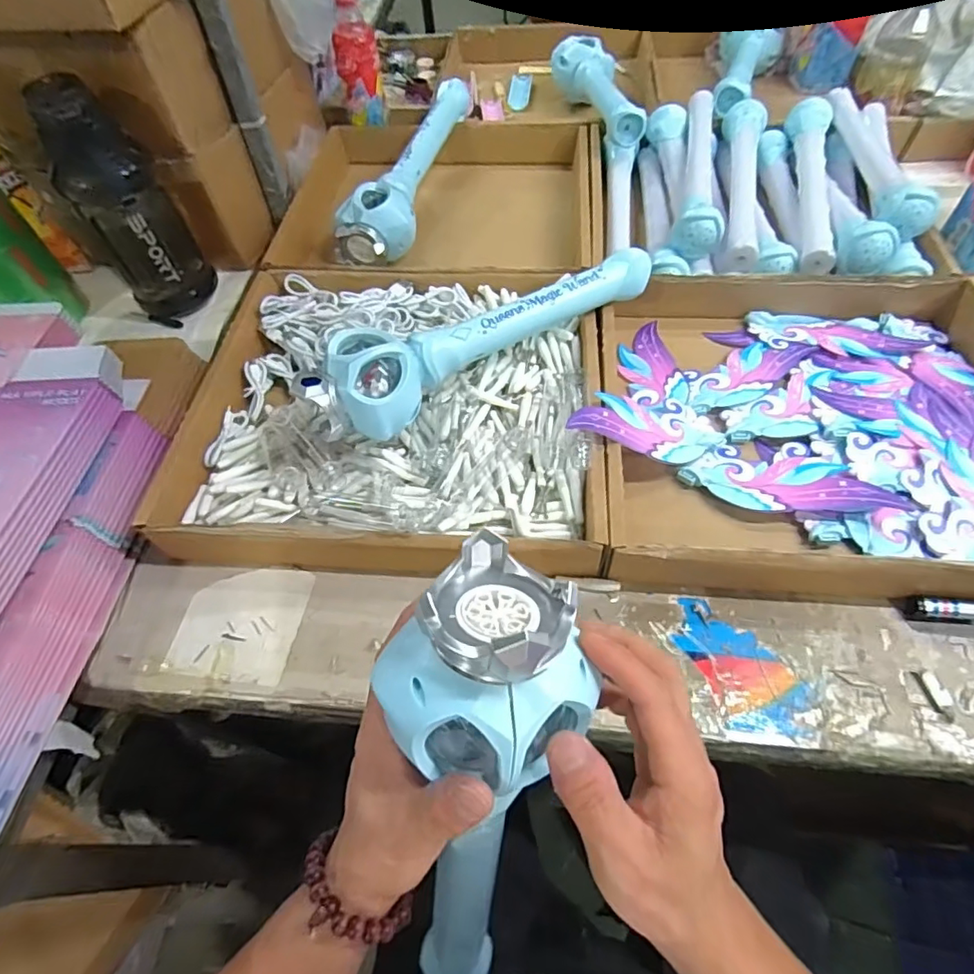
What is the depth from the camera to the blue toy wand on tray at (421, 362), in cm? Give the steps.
Opposite edges: (323, 378), (647, 285)
Real span parallel to the image plane ≈ 32.3 cm
Span in pixels = √((647 − 323)² + (378 − 285)²) = 337 px
Focal length ≈ 550 px
Distance from the camera = focal length × real span / span in pixels = 550 × 32.3 / 337 = 52.7 cm
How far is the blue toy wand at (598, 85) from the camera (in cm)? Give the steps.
Opposite edges: (565, 38), (630, 148)
Real span parallel to the image plane ≈ 18.6 cm
Span in pixels = √((630 − 565)² + (148 − 38)²) = 128 px
Distance from the camera = focal length × real span / span in pixels = 550 × 18.6 / 128 = 79.9 cm
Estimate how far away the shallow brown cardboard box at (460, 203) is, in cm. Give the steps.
Opposite edges: (275, 234), (604, 234)
Real span parallel to the image plane ≈ 44.6 cm
Span in pixels = 604 − 275 = 329 px
Distance from the camera = focal length × real span / span in pixels = 550 × 44.6 / 329 = 74.6 cm
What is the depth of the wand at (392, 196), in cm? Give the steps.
Opposite edges: (471, 96), (340, 257)
Real span parallel to the image plane ≈ 27.8 cm
Span in pixels = √((471 − 340)² + (257 − 96)²) = 208 px
Distance from the camera = focal length × real span / span in pixels = 550 × 27.8 / 208 = 73.5 cm
